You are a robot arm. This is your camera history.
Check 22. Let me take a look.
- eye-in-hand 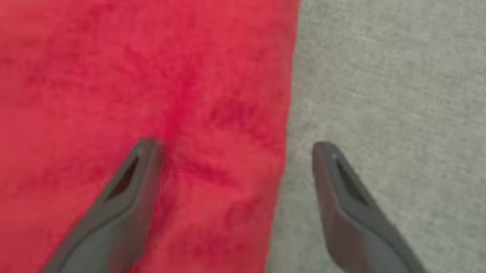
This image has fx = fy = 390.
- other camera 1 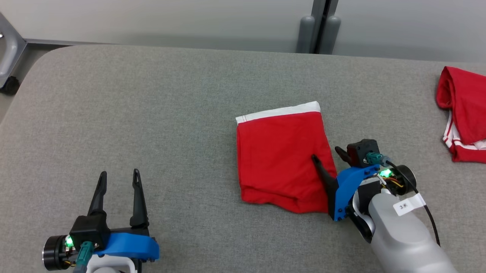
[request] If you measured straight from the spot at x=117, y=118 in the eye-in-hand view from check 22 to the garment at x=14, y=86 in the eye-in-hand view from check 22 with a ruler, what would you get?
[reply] About 2.8 cm.
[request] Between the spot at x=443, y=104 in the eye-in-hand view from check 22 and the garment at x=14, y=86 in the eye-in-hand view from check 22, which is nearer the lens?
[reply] The garment at x=14, y=86 in the eye-in-hand view from check 22.
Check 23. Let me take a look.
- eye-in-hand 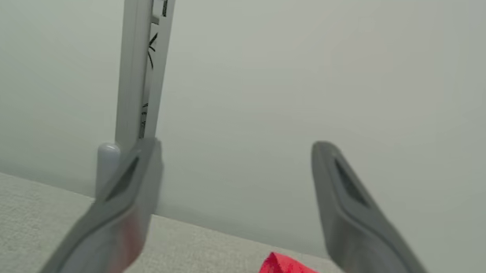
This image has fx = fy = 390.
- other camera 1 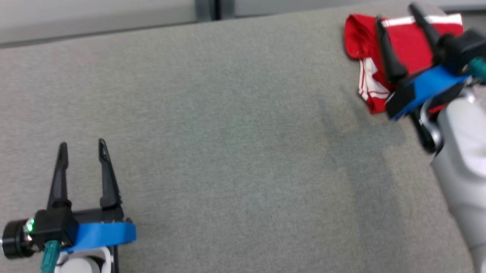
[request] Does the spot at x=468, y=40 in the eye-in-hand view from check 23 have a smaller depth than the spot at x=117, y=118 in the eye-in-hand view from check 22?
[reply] No.
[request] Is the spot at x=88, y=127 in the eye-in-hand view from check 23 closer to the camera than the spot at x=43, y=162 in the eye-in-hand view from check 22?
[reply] No.
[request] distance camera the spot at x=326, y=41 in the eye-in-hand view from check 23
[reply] About 51.2 cm.
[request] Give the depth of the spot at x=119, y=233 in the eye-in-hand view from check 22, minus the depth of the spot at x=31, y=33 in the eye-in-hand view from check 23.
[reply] -47.4 cm.
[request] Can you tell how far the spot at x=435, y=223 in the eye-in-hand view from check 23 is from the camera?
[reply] About 62.0 cm.
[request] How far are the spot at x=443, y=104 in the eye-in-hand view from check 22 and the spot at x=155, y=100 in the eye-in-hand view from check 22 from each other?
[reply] About 10.0 cm.
